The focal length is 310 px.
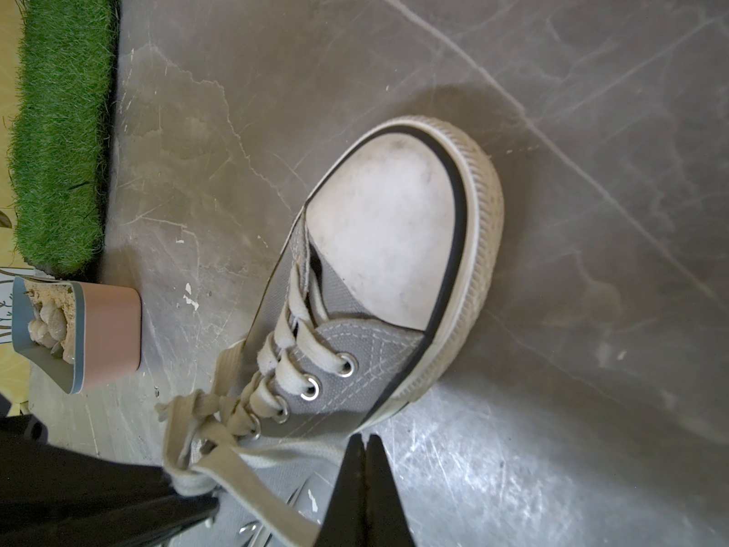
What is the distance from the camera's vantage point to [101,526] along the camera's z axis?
0.092m

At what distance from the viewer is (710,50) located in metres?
0.092

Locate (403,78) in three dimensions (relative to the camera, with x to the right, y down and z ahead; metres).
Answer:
(0.018, -0.086, 0.146)

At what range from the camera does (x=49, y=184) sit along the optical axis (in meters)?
0.389

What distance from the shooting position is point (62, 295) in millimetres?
314

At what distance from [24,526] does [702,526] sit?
0.652ft

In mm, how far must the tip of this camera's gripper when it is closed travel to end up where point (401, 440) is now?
57

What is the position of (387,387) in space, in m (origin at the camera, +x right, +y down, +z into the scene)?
(0.009, 0.039, 0.112)

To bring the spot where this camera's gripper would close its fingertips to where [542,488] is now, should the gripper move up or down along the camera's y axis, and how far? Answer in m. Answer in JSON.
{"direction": "down", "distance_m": 0.023}

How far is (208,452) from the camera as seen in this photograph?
0.379ft

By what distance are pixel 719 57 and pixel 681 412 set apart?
0.324ft

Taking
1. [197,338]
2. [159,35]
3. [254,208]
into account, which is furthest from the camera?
[159,35]

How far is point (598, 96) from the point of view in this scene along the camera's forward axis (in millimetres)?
106

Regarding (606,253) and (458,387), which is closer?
(606,253)

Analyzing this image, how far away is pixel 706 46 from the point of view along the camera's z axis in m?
0.093

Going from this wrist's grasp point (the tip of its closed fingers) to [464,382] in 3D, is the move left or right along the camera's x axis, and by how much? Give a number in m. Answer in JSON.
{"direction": "right", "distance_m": 0.043}

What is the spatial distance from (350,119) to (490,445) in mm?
156

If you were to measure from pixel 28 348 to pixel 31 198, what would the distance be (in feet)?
0.703

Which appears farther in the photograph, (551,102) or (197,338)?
(197,338)

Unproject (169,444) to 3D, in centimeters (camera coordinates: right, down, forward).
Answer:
(-7.4, 6.1, 11.5)

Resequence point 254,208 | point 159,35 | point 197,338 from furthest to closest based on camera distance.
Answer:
point 159,35 > point 197,338 > point 254,208

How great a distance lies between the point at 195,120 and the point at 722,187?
0.299 metres

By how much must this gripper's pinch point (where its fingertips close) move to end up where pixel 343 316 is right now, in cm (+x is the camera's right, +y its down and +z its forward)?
(-0.6, -3.7, 1.5)

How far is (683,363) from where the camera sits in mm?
94

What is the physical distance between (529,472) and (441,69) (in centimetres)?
15.7

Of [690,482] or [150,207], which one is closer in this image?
[690,482]

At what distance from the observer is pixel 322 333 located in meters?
0.111
